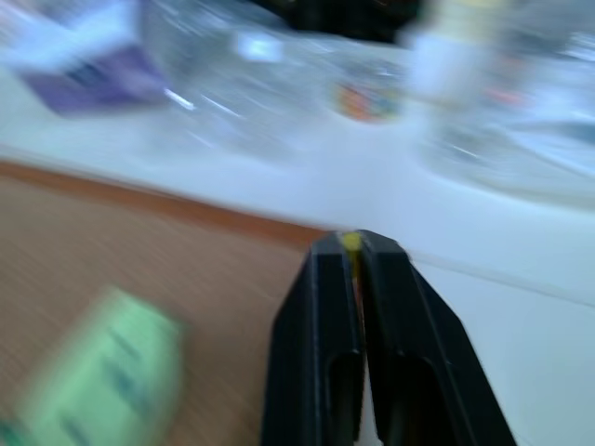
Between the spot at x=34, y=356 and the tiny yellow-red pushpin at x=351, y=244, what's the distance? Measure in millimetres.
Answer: 146 millimetres
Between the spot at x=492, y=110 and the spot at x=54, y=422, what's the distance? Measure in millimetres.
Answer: 294 millimetres
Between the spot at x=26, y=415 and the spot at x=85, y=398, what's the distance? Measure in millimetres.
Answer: 20 millimetres
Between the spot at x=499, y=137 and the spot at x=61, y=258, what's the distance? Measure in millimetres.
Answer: 284 millimetres
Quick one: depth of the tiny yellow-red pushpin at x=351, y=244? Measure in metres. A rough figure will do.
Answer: 0.09 metres
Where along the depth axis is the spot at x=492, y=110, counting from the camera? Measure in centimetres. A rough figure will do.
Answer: 25 centimetres
